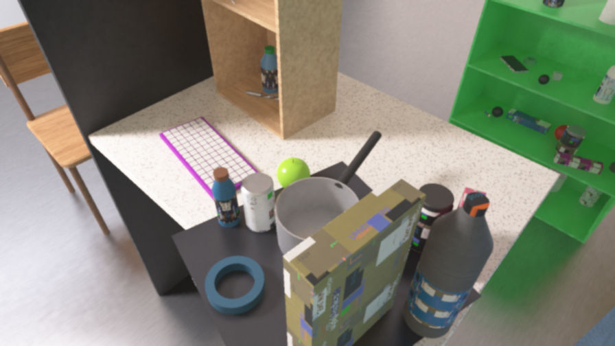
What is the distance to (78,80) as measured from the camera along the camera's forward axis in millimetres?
1026

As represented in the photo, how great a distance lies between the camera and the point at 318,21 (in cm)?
96.5

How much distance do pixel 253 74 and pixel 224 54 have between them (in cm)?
14.2

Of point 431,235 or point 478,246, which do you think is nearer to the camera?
point 478,246

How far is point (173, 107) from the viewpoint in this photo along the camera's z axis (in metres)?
1.215

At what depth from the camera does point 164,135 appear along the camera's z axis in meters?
1.097

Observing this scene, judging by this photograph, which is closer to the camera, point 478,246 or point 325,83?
point 478,246

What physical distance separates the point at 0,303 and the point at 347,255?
181.8 cm

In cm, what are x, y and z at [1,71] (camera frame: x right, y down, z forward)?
(-121.6, -40.2, 162.8)

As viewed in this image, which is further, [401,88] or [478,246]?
[401,88]

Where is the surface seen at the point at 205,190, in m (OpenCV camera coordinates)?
(-0.240, 0.041, 0.965)

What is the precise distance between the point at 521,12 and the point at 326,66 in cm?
134.6

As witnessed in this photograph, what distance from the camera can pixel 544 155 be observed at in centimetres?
188.7

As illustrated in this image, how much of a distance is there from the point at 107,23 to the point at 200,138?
0.354 m

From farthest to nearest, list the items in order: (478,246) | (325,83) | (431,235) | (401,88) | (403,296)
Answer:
(401,88) > (325,83) > (403,296) > (431,235) > (478,246)

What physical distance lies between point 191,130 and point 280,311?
0.579 m

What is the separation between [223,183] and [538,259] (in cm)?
163.2

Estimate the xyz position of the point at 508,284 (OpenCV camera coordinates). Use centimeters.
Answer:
(85.9, 47.7, 175.6)

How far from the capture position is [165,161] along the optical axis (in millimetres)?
1044

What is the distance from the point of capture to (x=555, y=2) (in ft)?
5.176

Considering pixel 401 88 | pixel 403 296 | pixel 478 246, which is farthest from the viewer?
pixel 401 88

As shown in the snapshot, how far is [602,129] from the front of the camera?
1.910 m

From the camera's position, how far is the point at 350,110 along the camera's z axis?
3.970 feet
